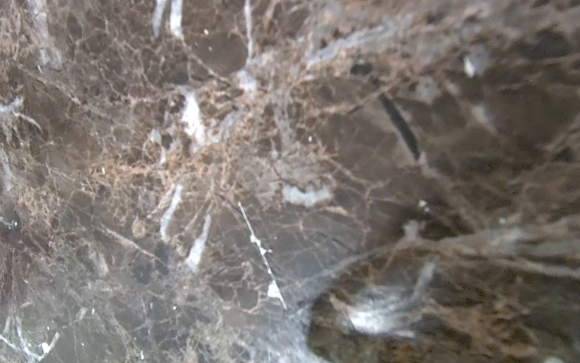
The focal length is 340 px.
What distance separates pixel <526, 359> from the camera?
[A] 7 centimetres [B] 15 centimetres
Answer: [A]
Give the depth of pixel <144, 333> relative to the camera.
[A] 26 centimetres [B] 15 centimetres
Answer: [B]
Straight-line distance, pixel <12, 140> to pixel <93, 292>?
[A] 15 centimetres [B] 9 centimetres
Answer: [B]
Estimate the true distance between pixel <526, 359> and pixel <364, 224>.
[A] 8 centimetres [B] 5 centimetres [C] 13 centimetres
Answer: [B]
